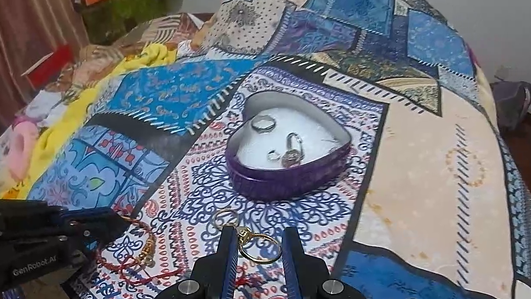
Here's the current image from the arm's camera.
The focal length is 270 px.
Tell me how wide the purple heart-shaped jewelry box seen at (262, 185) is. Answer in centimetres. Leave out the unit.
9.0
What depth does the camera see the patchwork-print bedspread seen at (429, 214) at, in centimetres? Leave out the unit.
19.3
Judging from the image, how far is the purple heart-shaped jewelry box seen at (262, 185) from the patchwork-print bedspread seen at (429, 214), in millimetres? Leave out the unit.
146
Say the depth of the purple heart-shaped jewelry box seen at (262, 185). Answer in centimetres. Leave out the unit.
19.5
